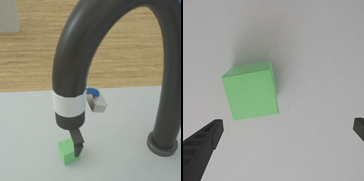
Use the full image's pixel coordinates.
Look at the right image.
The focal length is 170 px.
which one is more distant the cube near [251, 91] or the spot at [285, 80]
the spot at [285, 80]
camera to the spot at [315, 66] distance pls
(in mm)
208 mm
Depth to the spot at [200, 53], please. (in mm)
200 mm
How far back from the lens is the spot at [326, 117] (mm)?
231 mm
What's the distance to the spot at [293, 32] from the camera position (mm)?
194 mm
Estimate depth: the spot at [248, 174]. (in mm)
261 mm
What depth would a depth sensor at the camera report for the spot at [184, 77] (mm)?
209 mm
